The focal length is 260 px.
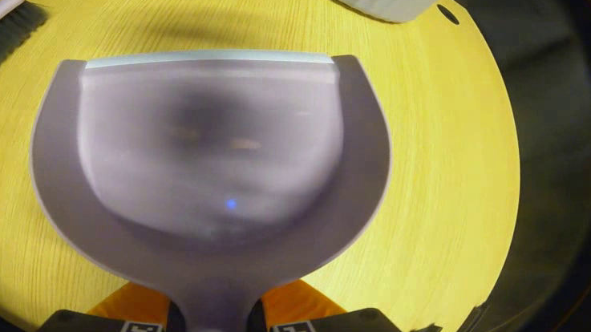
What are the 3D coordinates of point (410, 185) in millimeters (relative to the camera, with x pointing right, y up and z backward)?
(124, -24, -253)

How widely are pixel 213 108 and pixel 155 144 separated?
0.050 meters

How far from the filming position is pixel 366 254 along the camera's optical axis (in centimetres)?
22.4

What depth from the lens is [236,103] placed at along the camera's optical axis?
6.68 inches

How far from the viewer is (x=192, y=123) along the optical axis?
161 mm

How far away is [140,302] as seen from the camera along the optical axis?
8.0cm

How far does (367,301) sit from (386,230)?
0.082 metres

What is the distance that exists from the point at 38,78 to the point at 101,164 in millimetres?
144

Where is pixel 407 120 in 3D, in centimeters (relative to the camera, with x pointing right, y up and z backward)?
(13.0, 5.2, -26.7)

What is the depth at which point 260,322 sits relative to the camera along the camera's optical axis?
0.083 meters

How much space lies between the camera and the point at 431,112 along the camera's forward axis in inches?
11.28

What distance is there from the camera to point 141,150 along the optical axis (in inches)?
5.84

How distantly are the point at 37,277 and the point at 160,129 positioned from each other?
195 mm

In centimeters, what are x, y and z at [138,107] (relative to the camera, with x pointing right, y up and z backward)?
(-10.6, 4.6, -14.7)

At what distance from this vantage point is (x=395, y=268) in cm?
23.6

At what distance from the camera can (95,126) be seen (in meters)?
0.135
